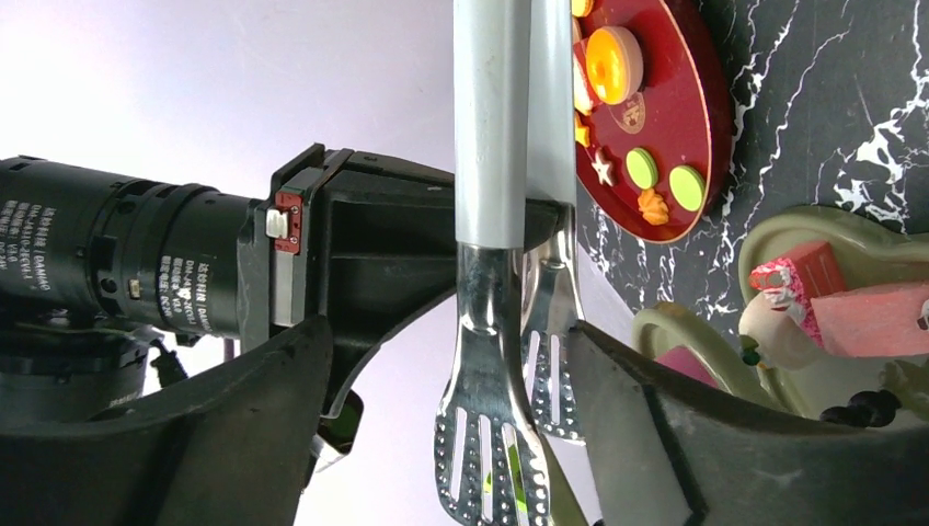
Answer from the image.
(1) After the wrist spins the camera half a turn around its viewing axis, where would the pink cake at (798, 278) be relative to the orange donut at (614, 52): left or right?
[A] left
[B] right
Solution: A
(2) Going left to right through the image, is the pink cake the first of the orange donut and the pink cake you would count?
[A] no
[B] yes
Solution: A
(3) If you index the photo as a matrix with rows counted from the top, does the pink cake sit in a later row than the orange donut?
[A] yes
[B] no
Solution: A
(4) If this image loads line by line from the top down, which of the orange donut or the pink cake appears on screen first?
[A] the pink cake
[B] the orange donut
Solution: B
